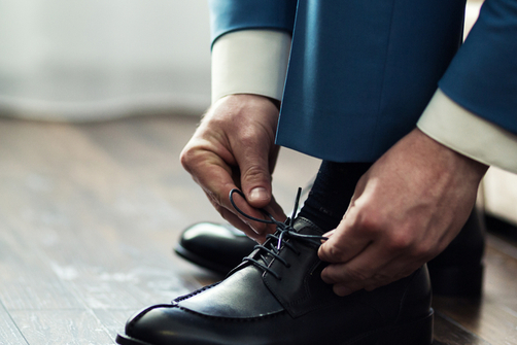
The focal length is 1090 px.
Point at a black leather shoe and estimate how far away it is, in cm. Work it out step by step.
Pixel: (281, 313)
Endpoints: (117, 338), (429, 301)
Apparent size = √((429 - 117)² + (338 - 301)²) = 314 px
True size ≈ 27.6 cm
Distance from the camera = focal length · true size / apparent size = 1090 · 27.6 / 314 = 95.8 cm
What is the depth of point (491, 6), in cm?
88.0
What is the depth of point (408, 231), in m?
0.882
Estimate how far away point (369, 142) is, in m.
0.939
